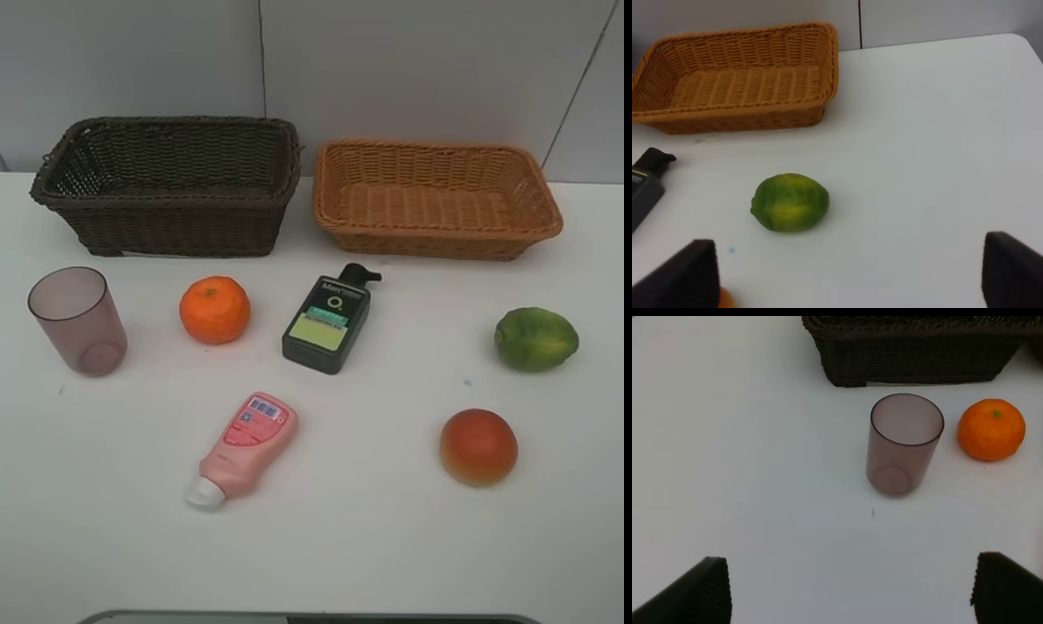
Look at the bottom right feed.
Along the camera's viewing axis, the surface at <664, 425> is 19.3 in out.
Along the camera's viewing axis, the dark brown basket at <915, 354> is 18.9 in out.
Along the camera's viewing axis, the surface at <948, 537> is 15.9 in out.
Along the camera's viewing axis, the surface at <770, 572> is 15.1 in out.
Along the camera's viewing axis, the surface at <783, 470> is 17.8 in out.
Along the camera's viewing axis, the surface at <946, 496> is 17.0 in out.
